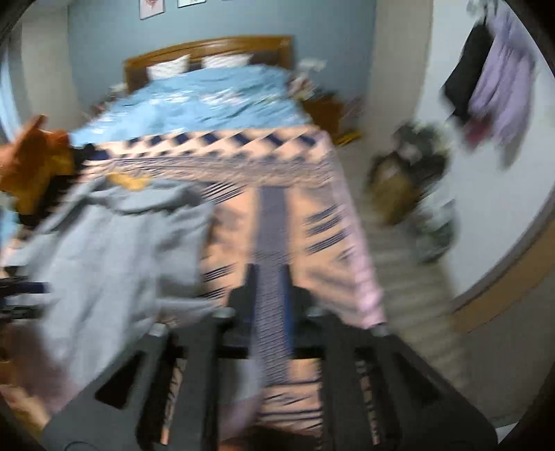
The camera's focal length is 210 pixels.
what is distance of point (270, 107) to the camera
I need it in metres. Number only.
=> 1.045
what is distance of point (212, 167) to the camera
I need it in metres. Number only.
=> 0.428
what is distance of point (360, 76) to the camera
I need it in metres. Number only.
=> 1.758
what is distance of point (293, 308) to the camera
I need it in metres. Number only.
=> 0.085
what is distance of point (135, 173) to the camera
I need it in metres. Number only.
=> 0.414
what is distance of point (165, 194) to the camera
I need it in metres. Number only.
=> 0.323
